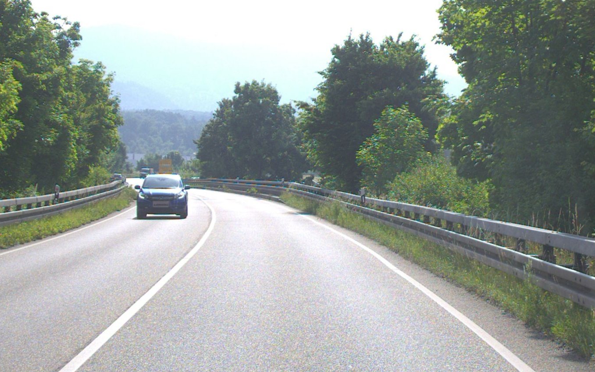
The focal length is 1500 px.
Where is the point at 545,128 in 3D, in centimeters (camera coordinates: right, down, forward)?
(497, -114, 2998)

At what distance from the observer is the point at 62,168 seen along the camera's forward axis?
59.8 m

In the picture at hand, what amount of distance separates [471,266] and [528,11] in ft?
46.5

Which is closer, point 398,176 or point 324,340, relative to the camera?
point 324,340

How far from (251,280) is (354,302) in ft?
14.1

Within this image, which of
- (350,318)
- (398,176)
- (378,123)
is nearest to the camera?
(350,318)

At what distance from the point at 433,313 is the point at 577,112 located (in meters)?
10.3

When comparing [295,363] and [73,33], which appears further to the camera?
[73,33]

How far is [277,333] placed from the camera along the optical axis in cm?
1561

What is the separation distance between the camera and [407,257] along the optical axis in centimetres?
2977

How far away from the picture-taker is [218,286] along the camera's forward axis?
2229 centimetres

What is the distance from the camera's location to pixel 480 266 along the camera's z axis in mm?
22500

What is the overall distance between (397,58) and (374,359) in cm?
5544

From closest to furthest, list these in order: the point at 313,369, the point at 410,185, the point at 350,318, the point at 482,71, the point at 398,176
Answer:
1. the point at 313,369
2. the point at 350,318
3. the point at 482,71
4. the point at 410,185
5. the point at 398,176

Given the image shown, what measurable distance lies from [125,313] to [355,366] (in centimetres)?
557

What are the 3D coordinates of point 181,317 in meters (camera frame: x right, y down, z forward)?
(-1.33, 1.51, 17.35)

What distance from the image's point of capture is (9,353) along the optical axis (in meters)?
13.9

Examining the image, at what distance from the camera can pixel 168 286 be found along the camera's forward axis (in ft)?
73.2

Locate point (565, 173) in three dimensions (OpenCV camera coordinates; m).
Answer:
(4.75, -0.23, 26.55)

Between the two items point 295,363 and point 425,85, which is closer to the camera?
point 295,363

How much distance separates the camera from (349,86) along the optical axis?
6827 centimetres

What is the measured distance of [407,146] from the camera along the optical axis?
188 ft

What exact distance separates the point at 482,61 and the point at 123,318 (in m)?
20.0
